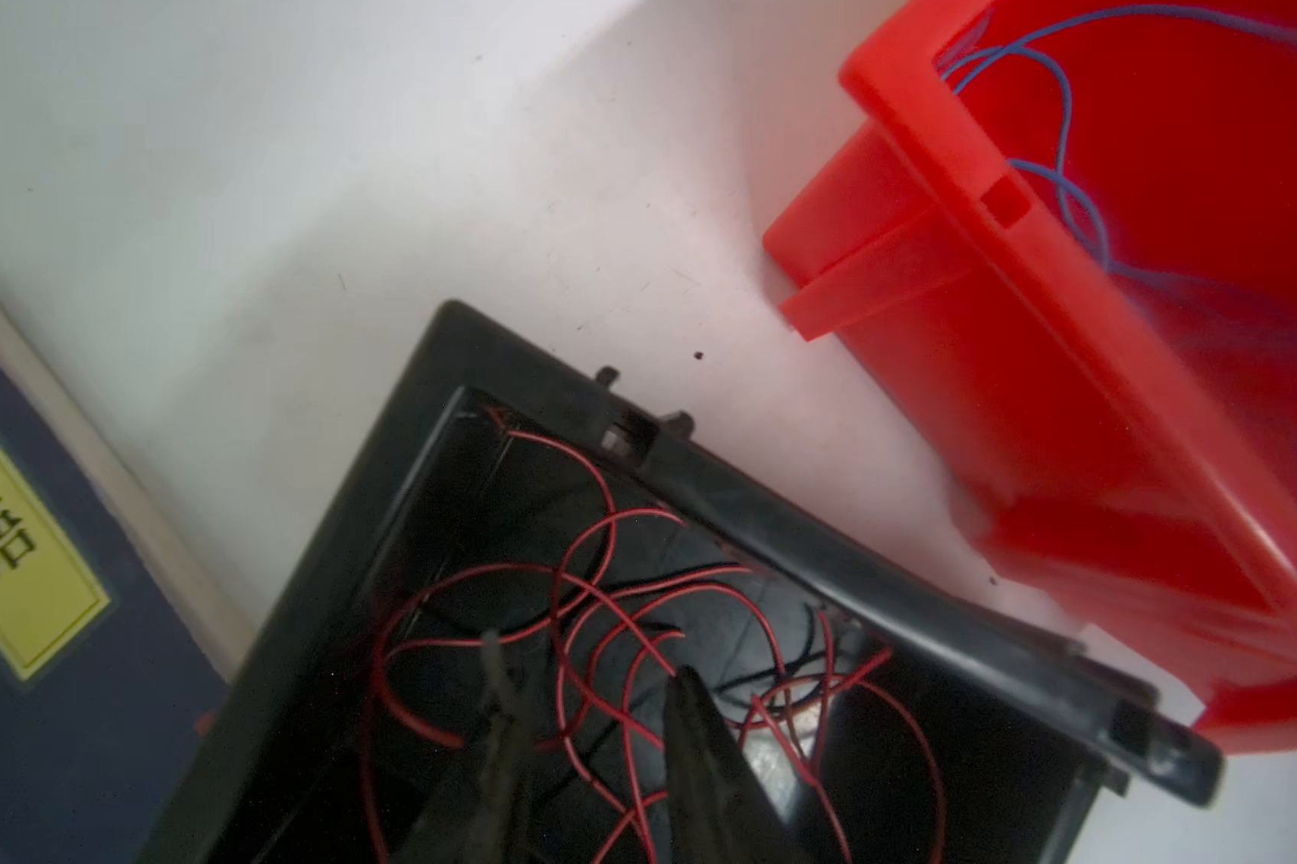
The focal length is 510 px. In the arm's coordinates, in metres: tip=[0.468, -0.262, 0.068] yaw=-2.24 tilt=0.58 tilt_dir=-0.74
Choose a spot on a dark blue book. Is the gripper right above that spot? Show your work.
Dark blue book: pixel (0, 585)
Where the gripper would land: (592, 610)
Offset right in the picture ≈ -0.155 m
Offset up in the picture ≈ 0.010 m
Picture right, in the arm's axes = (cos(yaw), sin(yaw)) = (cos(-2.24), sin(-2.24)) = (-0.620, -0.784)
Picture up, in the arm's axes = (-sin(yaw), cos(yaw)) = (0.784, -0.620)
Move = offset right × picture right + offset up × picture up = -0.155 × (-0.620, -0.784) + 0.010 × (0.784, -0.620) = (0.104, 0.115) m
New position = tip + move = (0.468, -0.262) + (0.104, 0.115) = (0.572, -0.147) m
Length of the move = √(0.104² + 0.115²) = 0.155 m
Lined up (within 0.02 m)? 0.155 ≥ 0.02, so no
